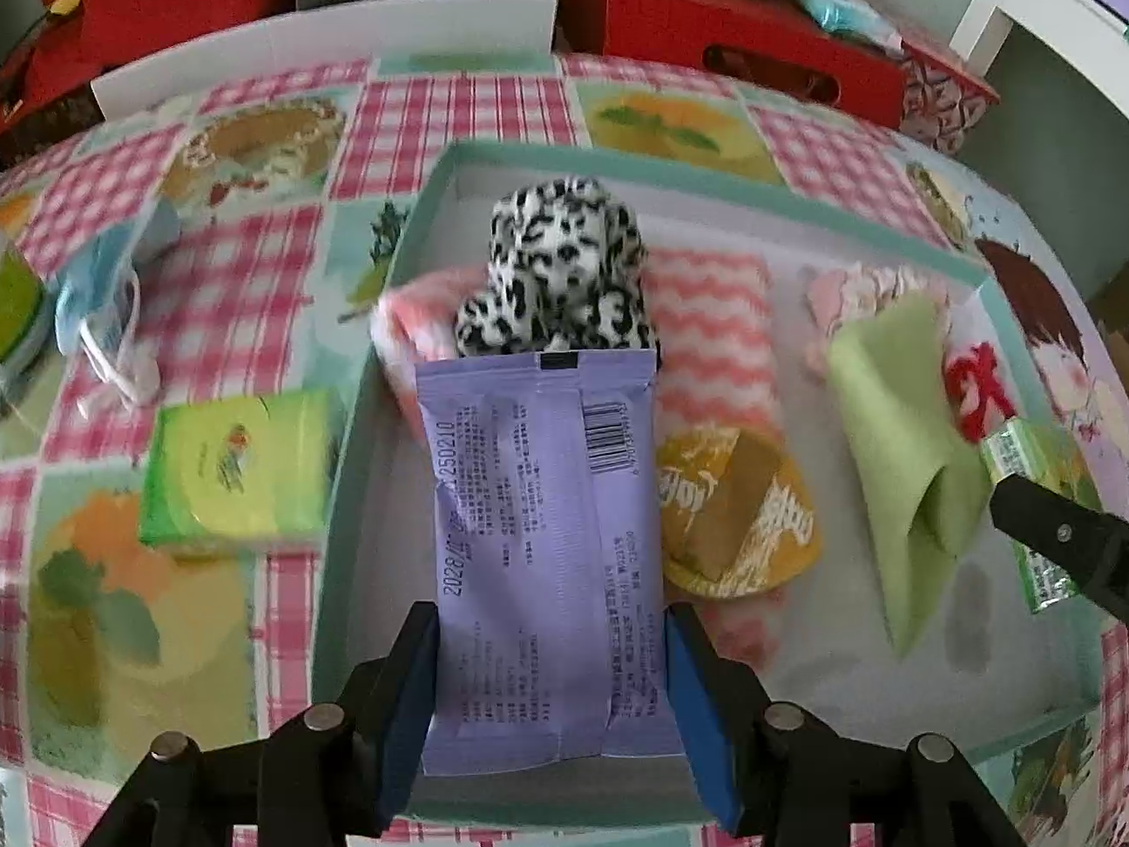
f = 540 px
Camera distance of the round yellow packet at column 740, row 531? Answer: 13 centimetres
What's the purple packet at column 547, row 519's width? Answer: 5 centimetres
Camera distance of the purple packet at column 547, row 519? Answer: 12 centimetres
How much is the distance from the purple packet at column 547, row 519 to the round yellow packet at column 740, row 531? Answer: 5 centimetres
